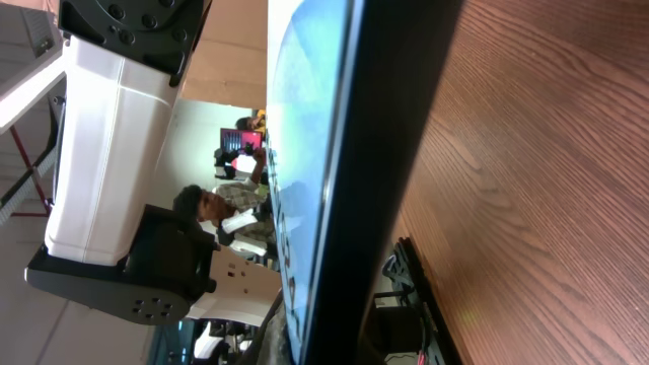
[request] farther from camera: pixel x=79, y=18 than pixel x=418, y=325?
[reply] No.
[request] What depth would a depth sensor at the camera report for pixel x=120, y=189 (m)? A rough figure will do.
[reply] From the viewpoint of this photo, pixel x=120, y=189 is 0.23 metres away.
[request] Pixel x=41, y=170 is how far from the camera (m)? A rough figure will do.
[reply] The image puts pixel x=41, y=170 at a depth of 3.03 metres.
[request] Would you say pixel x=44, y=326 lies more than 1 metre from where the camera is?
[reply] Yes.
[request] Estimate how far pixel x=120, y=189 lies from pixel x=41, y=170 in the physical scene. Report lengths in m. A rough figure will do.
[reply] A string stretched from pixel x=41, y=170 to pixel x=120, y=189 would measure 3.73 metres.
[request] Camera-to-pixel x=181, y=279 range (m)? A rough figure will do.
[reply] The distance between the lens and pixel x=181, y=279 is 0.28 metres.
